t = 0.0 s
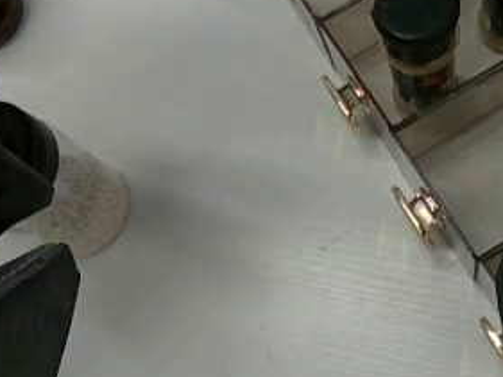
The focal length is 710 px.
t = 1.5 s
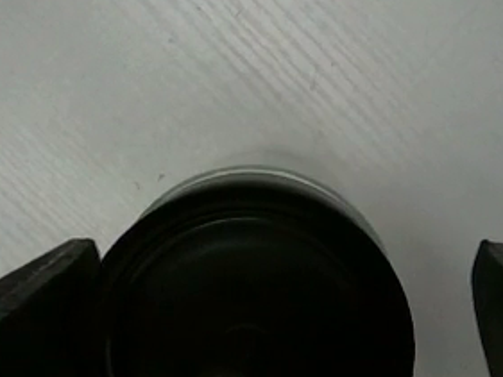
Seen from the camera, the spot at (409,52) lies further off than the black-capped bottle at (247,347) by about 110 millimetres.
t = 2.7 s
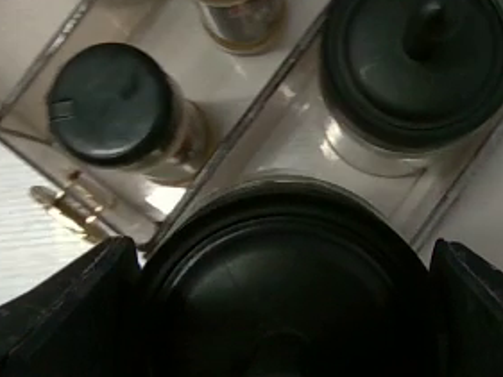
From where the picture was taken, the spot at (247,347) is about 123 millimetres away.
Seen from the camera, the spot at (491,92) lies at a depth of 209 millimetres.
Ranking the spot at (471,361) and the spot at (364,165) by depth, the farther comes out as the spot at (364,165).
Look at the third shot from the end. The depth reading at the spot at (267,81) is 457 millimetres.
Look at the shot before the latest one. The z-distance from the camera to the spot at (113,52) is 229 millimetres.
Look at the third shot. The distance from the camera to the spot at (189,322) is 126 millimetres.
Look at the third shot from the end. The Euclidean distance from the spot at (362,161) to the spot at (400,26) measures 115 millimetres.
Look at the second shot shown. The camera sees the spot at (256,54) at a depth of 228 millimetres.
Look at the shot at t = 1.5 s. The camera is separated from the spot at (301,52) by 227 millimetres.
